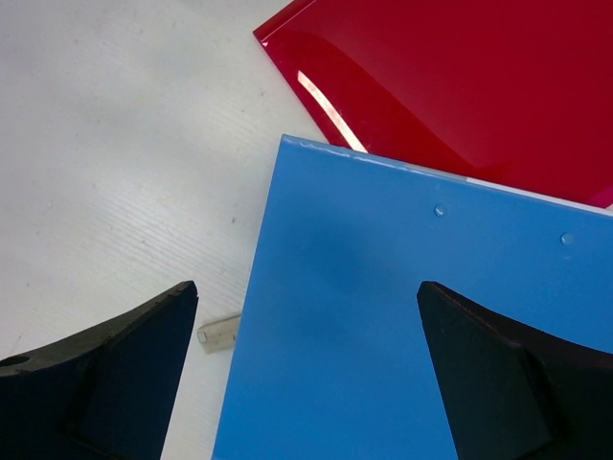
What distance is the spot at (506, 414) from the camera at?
Somewhere near 3.3 inches.

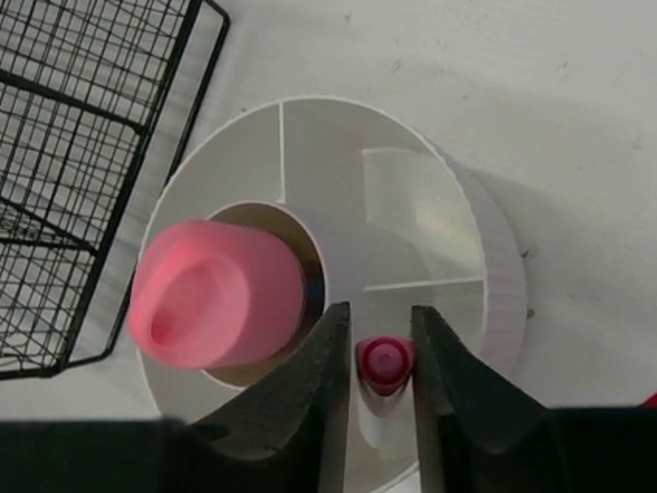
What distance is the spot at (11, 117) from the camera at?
Somewhere near 18.0 inches.

